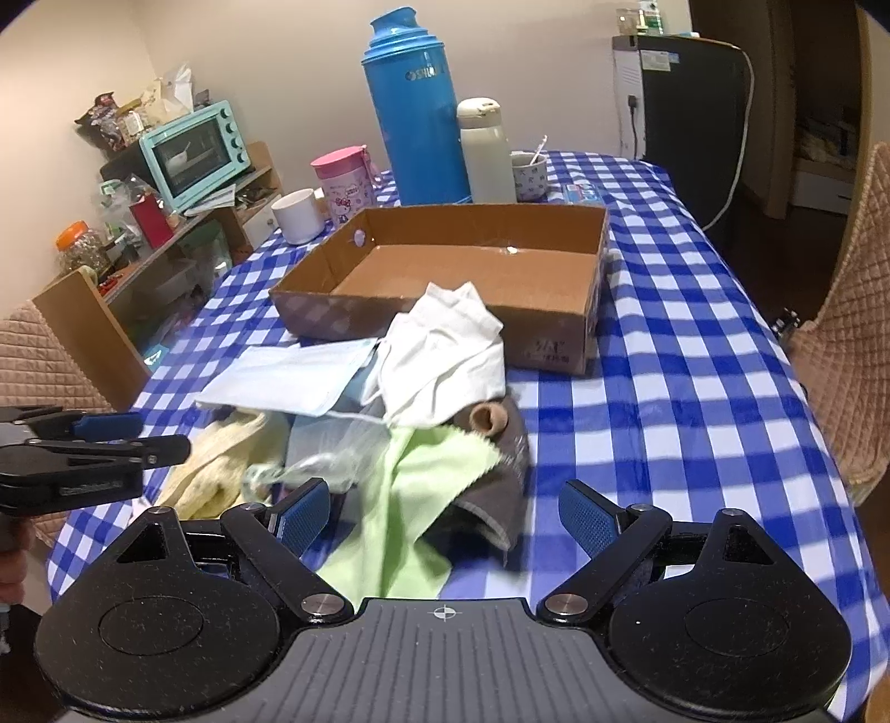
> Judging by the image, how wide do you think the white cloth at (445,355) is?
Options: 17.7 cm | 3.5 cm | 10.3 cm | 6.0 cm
10.3 cm
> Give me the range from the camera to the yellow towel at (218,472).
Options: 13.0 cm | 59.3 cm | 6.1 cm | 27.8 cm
27.8 cm
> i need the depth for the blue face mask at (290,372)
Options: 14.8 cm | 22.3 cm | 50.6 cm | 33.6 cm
33.6 cm
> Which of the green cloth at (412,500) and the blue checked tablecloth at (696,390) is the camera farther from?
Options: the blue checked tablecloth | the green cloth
the blue checked tablecloth
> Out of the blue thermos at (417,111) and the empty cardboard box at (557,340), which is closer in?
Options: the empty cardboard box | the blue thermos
the empty cardboard box
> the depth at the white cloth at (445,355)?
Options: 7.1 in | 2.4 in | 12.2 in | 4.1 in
12.2 in
